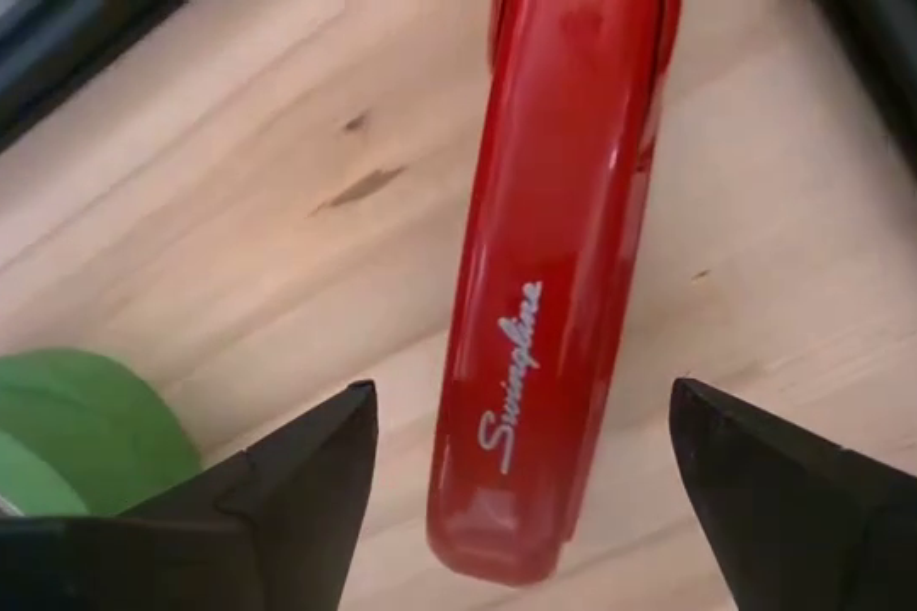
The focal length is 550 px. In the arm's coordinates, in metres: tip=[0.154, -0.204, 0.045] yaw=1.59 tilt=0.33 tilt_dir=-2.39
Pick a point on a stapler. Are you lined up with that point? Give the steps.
Stapler: pixel (549, 306)
Where the gripper would land: (528, 403)
Gap right in the image ≈ 0.004 m
Gap up in the image ≈ 0.020 m
Image right, in the arm's axes = (cos(yaw), sin(yaw)) = (cos(1.59), sin(1.59)) = (-0.019, 1.000)
Image up, in the arm's axes = (-sin(yaw), cos(yaw)) = (-1.000, -0.019)
Move = gap right · image right + gap up · image up = 0.004 · (-0.019, 1.000) + 0.020 · (-1.000, -0.019) = (-0.020, 0.004) m
New position = tip + move = (0.154, -0.204) + (-0.020, 0.004) = (0.134, -0.200) m
Length of the move = √((-0.020)² + 0.004²) = 0.02040 m
Lined up (within 0.02 m)? 0.02040 ≥ 0.02, so no
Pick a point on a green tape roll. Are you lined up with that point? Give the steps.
Green tape roll: pixel (39, 450)
Where the gripper would land: (528, 403)
Gap right in the image ≈ -0.142 m
Gap up in the image ≈ -0.027 m
Image right, in the arm's axes = (cos(yaw), sin(yaw)) = (cos(1.59), sin(1.59)) = (-0.019, 1.000)
Image up, in the arm's axes = (-sin(yaw), cos(yaw)) = (-1.000, -0.019)
Move = gap right · image right + gap up · image up = -0.142 · (-0.019, 1.000) + (-0.027) · (-1.000, -0.019) = (0.030, -0.141) m
New position = tip + move = (0.154, -0.204) + (0.030, -0.141) = (0.184, -0.345) m
Length of the move = √(0.030² + (-0.141)²) = 0.144 m
Lined up (within 0.02 m)? 0.144 ≥ 0.02, so no
